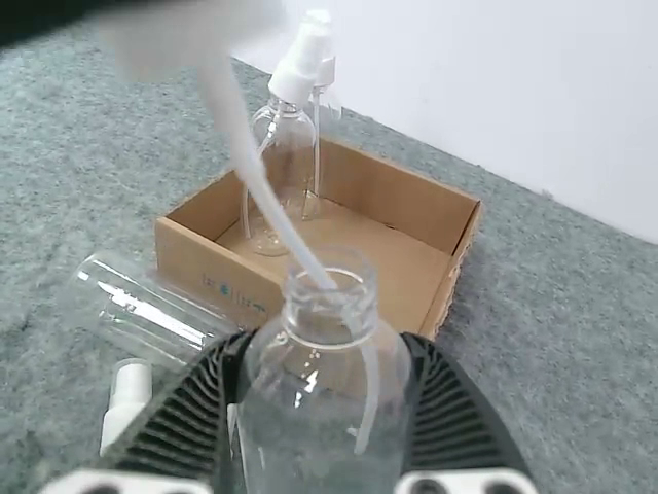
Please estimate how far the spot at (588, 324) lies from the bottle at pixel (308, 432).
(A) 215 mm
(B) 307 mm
B
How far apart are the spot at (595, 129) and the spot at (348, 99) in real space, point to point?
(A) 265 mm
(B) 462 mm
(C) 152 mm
A
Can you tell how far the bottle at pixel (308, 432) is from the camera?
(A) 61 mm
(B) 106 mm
B
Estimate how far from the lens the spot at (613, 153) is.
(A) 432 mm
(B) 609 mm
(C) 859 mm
A
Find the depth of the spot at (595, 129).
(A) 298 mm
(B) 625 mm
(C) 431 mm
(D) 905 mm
C
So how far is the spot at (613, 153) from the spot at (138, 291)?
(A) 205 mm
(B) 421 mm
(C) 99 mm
B
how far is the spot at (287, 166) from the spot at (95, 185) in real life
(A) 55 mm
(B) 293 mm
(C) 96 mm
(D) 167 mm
D
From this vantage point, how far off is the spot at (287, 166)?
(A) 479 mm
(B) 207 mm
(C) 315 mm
C
